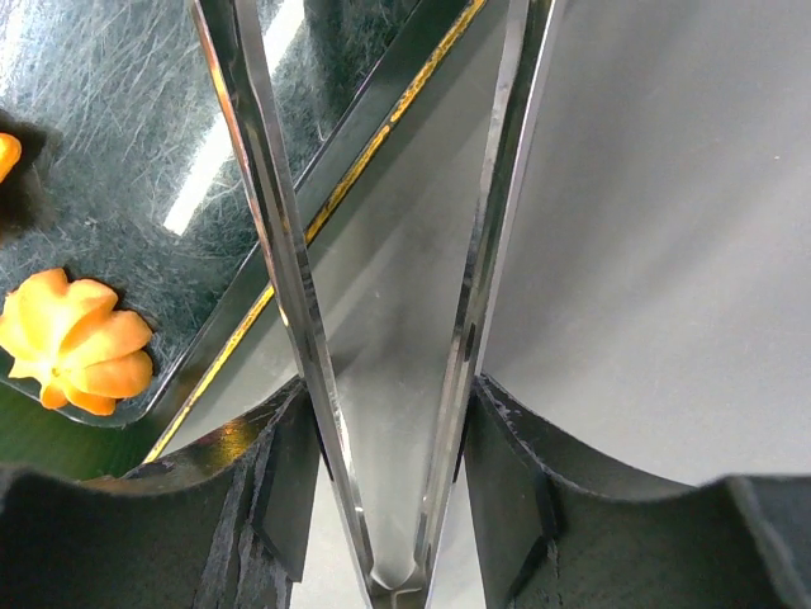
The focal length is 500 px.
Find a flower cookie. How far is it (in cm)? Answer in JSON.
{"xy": [76, 343], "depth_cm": 13.3}
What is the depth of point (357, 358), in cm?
15.2
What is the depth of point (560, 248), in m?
0.134
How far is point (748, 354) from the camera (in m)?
0.147
